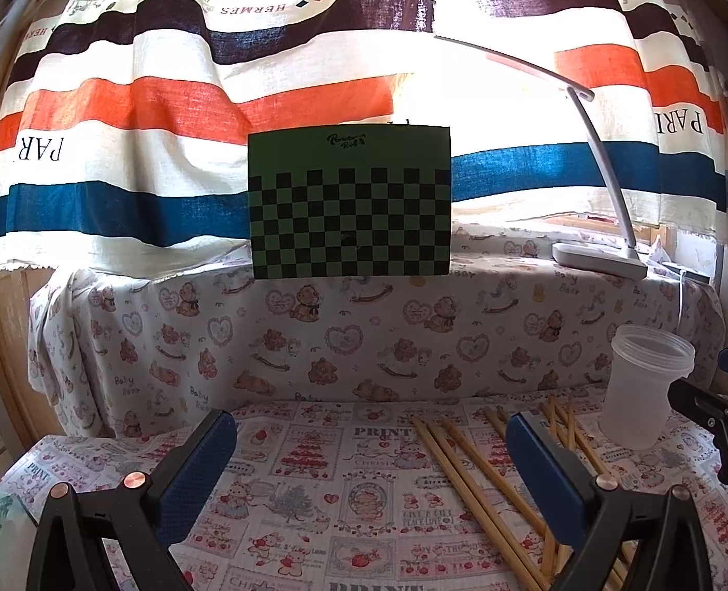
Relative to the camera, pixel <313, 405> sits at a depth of 32 cm.
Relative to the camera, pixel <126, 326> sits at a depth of 31 cm.
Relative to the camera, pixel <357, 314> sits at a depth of 30 cm.
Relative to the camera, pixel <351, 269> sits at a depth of 27 cm.
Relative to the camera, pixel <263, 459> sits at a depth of 24 cm.
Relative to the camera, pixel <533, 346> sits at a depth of 32 cm.
